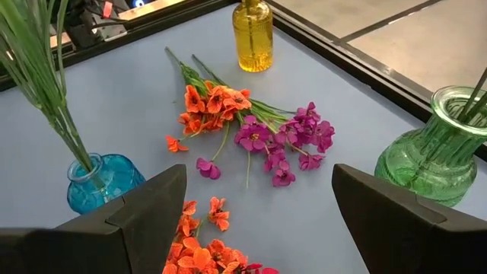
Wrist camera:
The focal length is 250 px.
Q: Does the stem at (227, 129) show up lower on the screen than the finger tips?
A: no
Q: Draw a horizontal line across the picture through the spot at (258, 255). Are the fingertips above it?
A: yes
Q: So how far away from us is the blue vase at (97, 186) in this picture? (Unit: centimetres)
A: 21.4 centimetres
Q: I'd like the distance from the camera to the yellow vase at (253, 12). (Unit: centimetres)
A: 37.2 centimetres
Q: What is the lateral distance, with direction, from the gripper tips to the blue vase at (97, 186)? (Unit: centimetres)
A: left 13.8 centimetres
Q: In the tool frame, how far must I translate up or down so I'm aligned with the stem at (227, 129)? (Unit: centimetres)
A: down 6.2 centimetres
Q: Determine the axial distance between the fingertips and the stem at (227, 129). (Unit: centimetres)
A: 23.8 centimetres
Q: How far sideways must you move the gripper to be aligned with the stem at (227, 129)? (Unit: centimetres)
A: left 3.3 centimetres
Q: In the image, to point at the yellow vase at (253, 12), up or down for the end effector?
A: up
